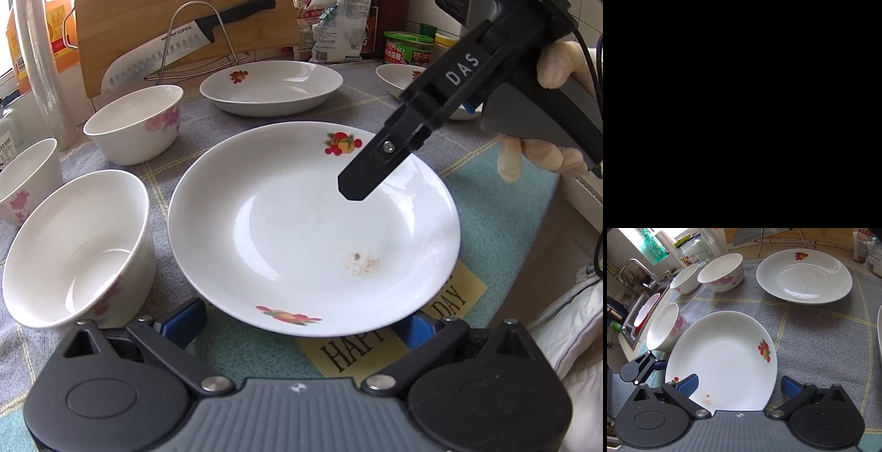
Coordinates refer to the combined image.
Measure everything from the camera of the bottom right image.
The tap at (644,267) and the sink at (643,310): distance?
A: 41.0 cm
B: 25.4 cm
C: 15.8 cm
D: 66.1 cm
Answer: B
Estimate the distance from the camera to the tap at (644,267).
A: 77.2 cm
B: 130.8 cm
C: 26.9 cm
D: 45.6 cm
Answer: D
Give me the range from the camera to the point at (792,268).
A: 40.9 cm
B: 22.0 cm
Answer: B
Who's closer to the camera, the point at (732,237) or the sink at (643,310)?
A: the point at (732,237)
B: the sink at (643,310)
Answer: A
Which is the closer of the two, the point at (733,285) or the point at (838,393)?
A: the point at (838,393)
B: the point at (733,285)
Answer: A
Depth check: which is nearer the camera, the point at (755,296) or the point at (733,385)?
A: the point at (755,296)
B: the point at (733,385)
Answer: B
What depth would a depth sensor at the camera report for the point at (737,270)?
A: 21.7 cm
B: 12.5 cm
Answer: A
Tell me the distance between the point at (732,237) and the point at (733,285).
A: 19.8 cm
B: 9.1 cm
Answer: A
